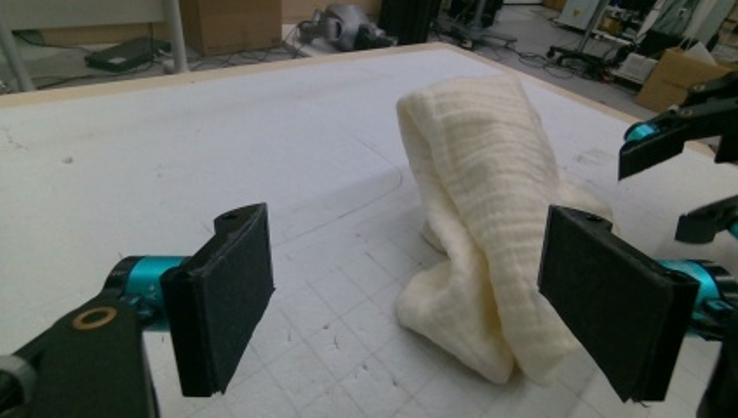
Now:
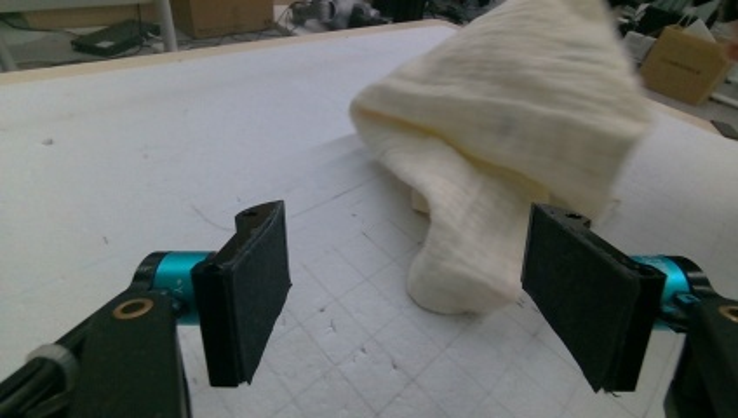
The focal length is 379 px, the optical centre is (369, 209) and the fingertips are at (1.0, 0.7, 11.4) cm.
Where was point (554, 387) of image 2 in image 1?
[550, 408]
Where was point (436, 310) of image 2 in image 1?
[435, 329]
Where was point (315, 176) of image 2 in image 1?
[321, 197]
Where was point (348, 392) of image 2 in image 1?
[350, 408]
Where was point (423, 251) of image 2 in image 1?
[427, 270]
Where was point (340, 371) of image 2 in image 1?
[342, 387]
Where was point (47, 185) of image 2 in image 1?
[67, 202]
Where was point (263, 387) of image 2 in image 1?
[269, 401]
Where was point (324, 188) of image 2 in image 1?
[330, 209]
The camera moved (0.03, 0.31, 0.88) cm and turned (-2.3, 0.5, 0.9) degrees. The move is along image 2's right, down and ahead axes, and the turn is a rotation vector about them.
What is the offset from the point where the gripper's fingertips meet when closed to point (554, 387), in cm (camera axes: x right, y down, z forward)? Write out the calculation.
Match in image 1: (550, 408)
Lens distortion: small
Corrected for the turn = (550, 408) rotated by (2.3, -0.5, -0.9) degrees = (545, 385)
Parallax in x = 545 − 554 = -9 px, too small to triangulate
Depth ≈ 15.5 cm
Right of the camera = (x − centre x) × depth ÷ focal length = (554 − 369) × 15.5 ÷ 379 = 7.6 cm
Down from the camera = (y − centre y) × depth ÷ focal length = (387 − 209) × 15.5 ÷ 379 = 7.3 cm
Offset = (right, down, depth) − fingertips = (7.6, 7.3, 15.5) − (1.0, 0.7, 11.4) = (6.6, 6.6, 4.1) cm
Between the fingers? no
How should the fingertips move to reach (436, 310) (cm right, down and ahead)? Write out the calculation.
Match in image 1: (435, 329)
Lens distortion: small
Corrected for the turn = (435, 329) rotated by (2.3, -0.5, -0.9) degrees = (433, 311)
Parallax in x = 433 − 436 = -3 px, too small to triangulate
Depth ≈ 17.5 cm
Right of the camera = (x − centre x) × depth ÷ focal length = (436 − 369) × 17.5 ÷ 379 = 3.1 cm
Down from the camera = (y − centre y) × depth ÷ focal length = (310 − 209) × 17.5 ÷ 379 = 4.7 cm
Offset = (right, down, depth) − fingertips = (3.1, 4.7, 17.5) − (1.0, 0.7, 11.4) = (2.1, 4.0, 6.1) cm
Between the fingers? no
